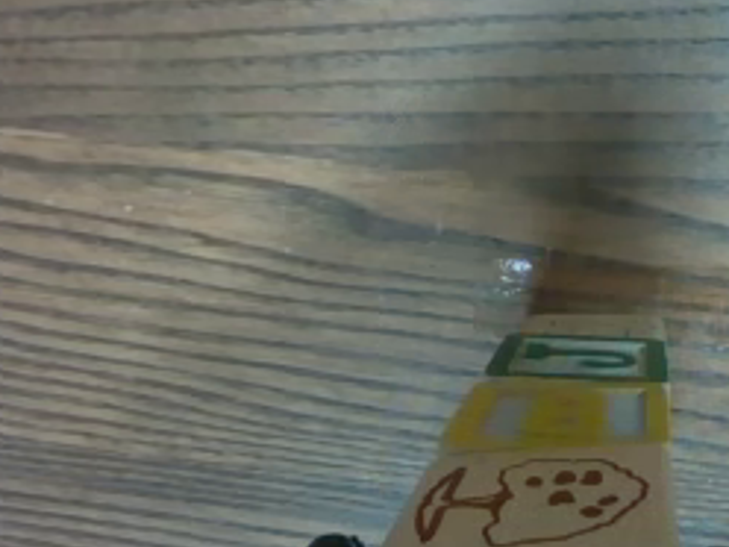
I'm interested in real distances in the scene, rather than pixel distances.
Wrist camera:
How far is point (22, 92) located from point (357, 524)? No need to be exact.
5 inches.
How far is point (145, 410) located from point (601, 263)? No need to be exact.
4 inches.
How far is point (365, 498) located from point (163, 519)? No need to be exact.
2 inches.
